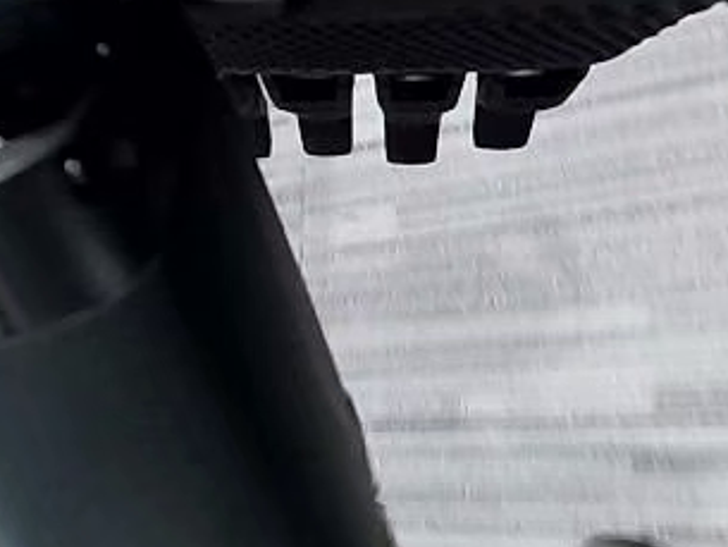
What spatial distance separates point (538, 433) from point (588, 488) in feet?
0.199

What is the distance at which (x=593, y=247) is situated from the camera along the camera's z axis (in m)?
0.655

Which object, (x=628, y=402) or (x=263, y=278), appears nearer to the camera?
(x=263, y=278)

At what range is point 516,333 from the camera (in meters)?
0.662

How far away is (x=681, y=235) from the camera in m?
0.626

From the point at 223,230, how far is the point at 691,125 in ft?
2.204

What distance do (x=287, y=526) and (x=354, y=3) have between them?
5.3cm

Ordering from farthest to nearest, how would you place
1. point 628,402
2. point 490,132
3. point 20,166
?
1. point 628,402
2. point 490,132
3. point 20,166

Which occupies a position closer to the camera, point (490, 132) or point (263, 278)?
point (263, 278)

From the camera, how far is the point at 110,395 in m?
0.064

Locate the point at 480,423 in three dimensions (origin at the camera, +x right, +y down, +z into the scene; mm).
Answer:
(106, 137, 652)

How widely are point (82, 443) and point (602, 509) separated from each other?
1.970 feet

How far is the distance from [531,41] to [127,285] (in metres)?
0.048

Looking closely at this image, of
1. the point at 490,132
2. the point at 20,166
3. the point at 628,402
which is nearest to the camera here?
the point at 20,166

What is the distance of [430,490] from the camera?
65.6 centimetres

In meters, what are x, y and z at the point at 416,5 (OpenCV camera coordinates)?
(0.005, -0.025, 0.068)

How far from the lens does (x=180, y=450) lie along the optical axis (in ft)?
0.222

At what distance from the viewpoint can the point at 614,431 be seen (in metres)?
0.604

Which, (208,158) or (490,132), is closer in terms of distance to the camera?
(208,158)

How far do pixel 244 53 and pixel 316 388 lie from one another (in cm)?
3.7

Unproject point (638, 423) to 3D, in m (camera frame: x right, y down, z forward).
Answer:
(0.229, 0.126, 0.598)

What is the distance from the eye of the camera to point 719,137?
2.091 feet

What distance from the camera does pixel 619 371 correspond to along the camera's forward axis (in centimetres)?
61.6
